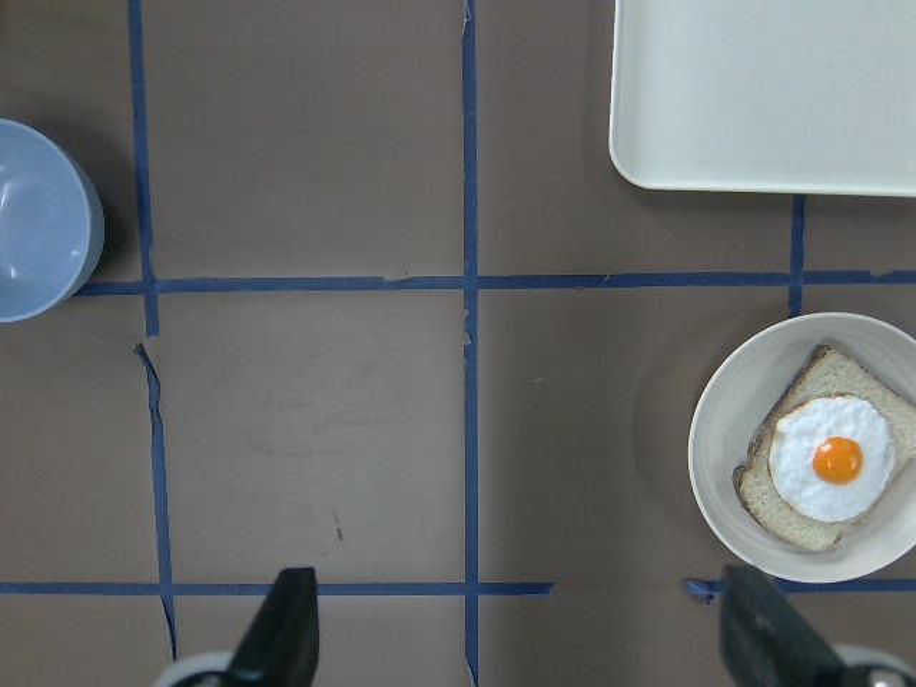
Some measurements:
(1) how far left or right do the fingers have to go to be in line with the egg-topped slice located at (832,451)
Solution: About 247 mm right, I think.
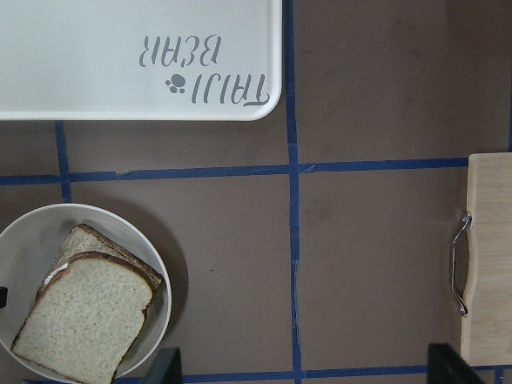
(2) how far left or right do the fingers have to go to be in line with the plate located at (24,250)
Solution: About 280 mm left, I think.
